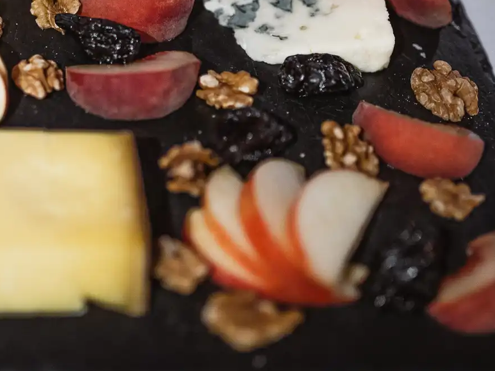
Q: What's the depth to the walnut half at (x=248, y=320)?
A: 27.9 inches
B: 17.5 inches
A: B: 17.5 inches
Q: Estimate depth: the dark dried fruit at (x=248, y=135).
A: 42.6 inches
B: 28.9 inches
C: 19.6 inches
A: C: 19.6 inches
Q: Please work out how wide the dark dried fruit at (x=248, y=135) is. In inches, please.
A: 0.8 inches
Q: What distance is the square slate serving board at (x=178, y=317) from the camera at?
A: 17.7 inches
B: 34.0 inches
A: A: 17.7 inches
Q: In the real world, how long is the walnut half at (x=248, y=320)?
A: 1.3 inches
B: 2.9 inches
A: A: 1.3 inches
